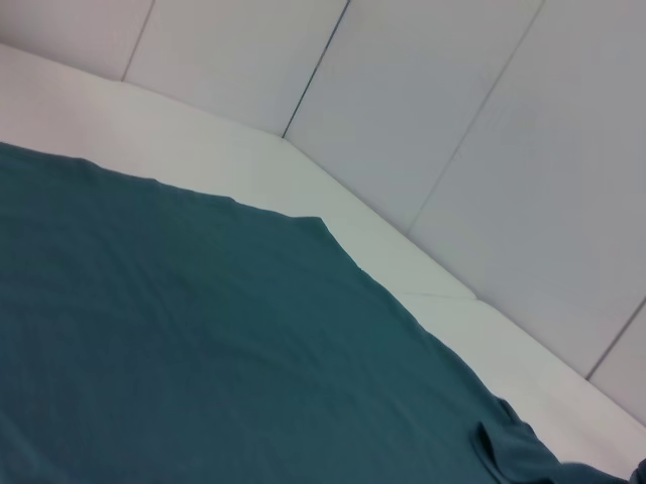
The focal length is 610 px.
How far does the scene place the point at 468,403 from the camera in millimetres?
597

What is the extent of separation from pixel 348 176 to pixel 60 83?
0.561 m

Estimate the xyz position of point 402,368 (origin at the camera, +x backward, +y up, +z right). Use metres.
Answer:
(-0.600, -0.120, 0.083)

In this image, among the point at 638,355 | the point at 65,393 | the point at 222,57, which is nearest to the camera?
the point at 65,393

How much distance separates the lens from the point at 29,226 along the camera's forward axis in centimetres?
48.9

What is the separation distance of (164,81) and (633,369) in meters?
0.888

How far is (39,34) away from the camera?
0.949m

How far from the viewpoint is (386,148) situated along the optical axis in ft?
3.866

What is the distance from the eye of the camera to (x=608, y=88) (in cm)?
92.2

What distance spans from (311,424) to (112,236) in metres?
0.246

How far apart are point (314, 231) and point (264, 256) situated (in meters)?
0.179

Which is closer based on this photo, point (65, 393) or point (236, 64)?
point (65, 393)

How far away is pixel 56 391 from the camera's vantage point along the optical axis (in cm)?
34.6

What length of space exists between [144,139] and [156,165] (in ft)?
0.306

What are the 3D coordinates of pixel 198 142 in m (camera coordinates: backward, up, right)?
(-0.971, 0.163, -0.186)

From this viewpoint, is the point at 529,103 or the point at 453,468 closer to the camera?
the point at 453,468

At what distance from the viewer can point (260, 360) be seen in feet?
1.586

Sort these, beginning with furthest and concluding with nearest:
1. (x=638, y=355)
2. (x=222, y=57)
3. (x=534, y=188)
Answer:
(x=222, y=57)
(x=534, y=188)
(x=638, y=355)

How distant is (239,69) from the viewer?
1195mm

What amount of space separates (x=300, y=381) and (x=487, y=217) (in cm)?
63.7

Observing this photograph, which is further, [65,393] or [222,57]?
[222,57]

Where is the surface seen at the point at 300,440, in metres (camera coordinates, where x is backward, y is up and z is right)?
(-0.417, -0.131, -0.011)

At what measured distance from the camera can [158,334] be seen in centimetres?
44.6
